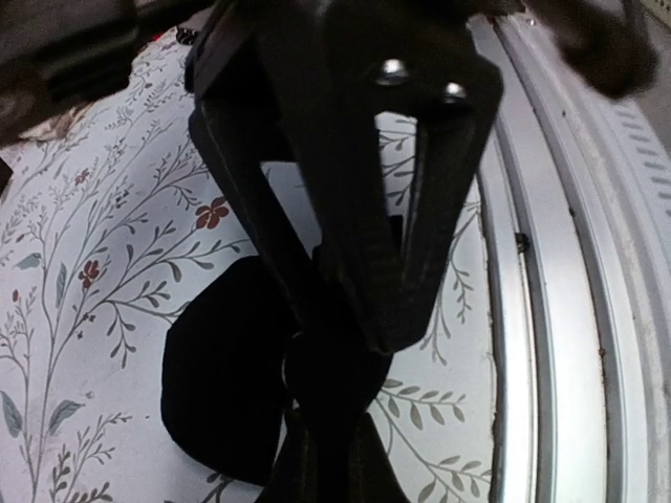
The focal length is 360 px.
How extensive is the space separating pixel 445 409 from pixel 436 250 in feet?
0.186

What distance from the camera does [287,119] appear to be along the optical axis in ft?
0.219

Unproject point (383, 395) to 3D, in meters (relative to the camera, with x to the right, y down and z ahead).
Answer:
(0.017, 0.049, 0.109)

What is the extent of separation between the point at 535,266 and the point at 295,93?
0.113 m

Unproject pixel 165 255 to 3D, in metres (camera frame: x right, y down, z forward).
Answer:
(-0.076, 0.004, 0.151)

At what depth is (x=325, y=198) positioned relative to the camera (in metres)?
0.069

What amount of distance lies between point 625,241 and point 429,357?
0.341ft

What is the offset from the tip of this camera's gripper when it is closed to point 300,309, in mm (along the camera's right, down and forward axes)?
(-10, -32, 14)

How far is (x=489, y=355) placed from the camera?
0.361ft

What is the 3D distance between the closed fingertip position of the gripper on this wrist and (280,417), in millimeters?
18

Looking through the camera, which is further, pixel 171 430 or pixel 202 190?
pixel 202 190

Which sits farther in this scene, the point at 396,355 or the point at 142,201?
the point at 142,201

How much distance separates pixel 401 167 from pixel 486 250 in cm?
5.5

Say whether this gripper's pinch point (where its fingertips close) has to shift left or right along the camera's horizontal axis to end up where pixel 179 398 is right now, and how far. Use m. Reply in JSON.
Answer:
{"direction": "left", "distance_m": 0.053}

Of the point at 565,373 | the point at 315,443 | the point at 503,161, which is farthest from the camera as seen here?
the point at 503,161

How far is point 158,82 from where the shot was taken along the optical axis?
250mm

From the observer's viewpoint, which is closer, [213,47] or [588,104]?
[213,47]

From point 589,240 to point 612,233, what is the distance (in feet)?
0.046

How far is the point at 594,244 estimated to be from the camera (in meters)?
0.124

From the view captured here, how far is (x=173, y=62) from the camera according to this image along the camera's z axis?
0.874ft

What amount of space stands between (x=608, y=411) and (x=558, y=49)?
0.247m

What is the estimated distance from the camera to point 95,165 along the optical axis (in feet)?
0.665

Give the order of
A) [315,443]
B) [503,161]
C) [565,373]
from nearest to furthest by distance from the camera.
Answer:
[315,443] < [565,373] < [503,161]

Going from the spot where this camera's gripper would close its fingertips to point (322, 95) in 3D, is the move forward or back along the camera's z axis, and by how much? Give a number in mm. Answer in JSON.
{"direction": "back", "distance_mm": 36}

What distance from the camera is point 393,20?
0.181 ft

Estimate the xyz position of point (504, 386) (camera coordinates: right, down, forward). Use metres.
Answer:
(0.057, 0.047, 0.104)

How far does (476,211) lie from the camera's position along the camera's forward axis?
142 mm
